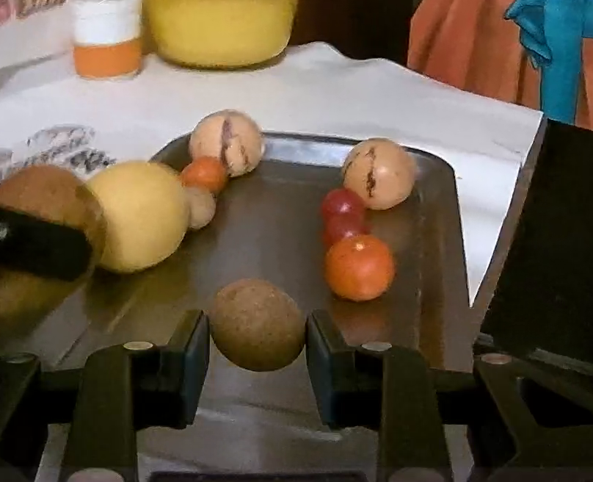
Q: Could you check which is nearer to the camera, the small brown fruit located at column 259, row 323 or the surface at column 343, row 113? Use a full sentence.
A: Of the small brown fruit located at column 259, row 323 and the surface at column 343, row 113, the lower depth value goes to the small brown fruit located at column 259, row 323.
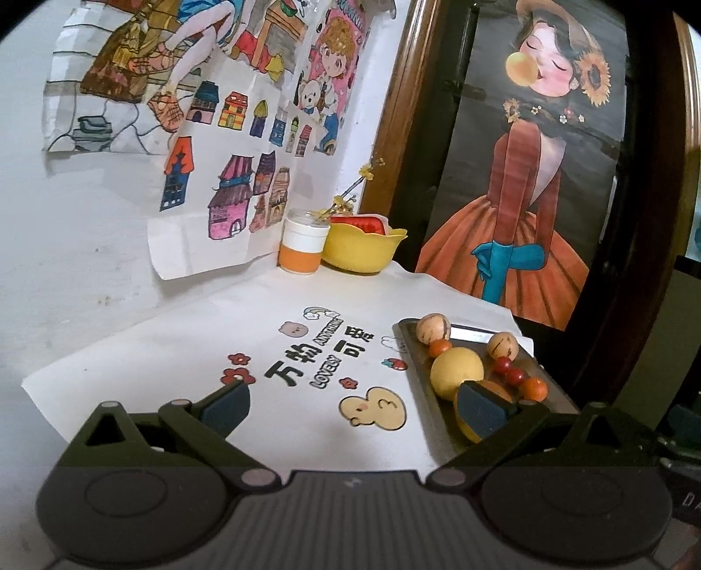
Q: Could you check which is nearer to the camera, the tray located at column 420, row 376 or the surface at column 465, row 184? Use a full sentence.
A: Of the tray located at column 420, row 376 and the surface at column 465, row 184, the lower depth value goes to the tray located at column 420, row 376.
